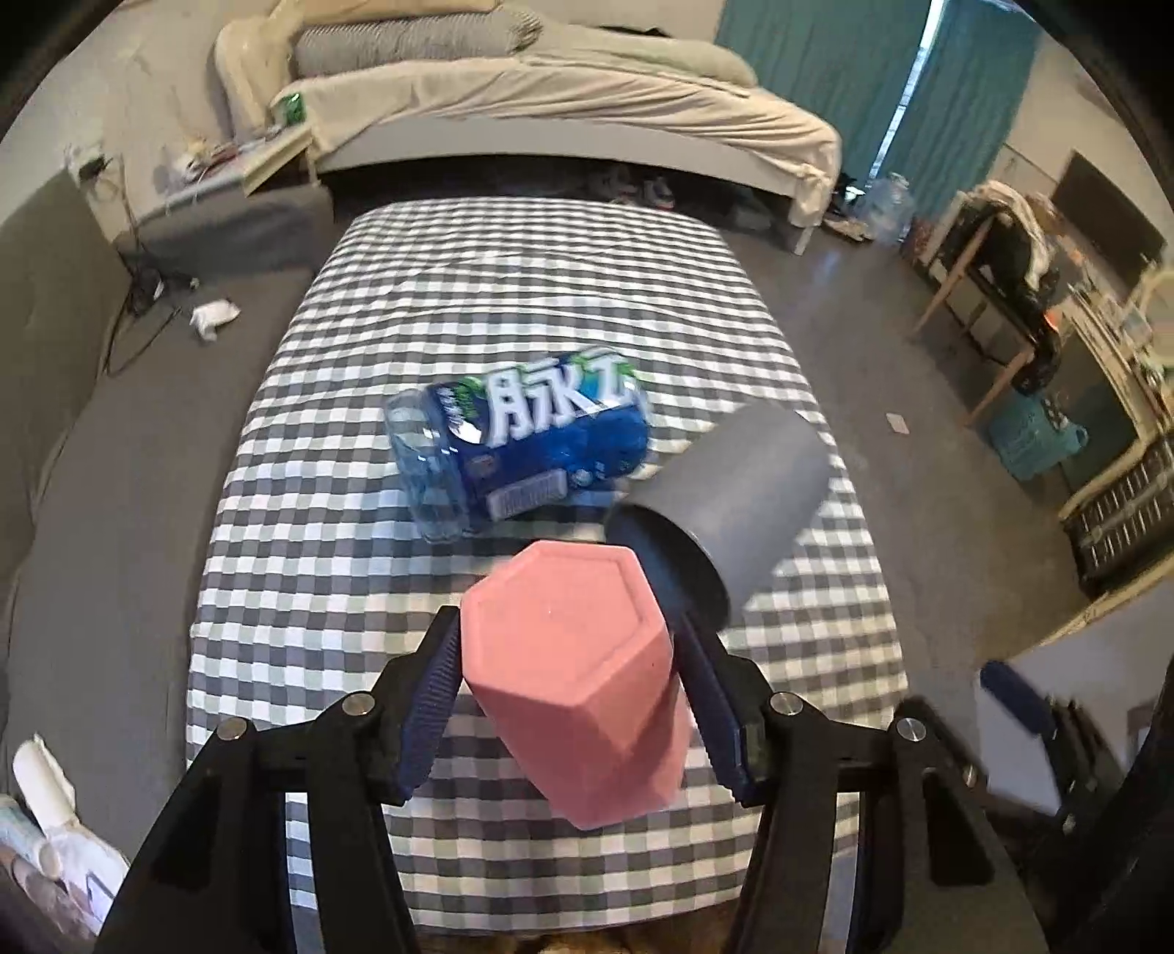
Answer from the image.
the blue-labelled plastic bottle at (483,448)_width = 6.1 centimetres
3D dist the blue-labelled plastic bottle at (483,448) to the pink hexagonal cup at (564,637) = 9.0 centimetres
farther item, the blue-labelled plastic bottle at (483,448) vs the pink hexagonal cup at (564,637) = the blue-labelled plastic bottle
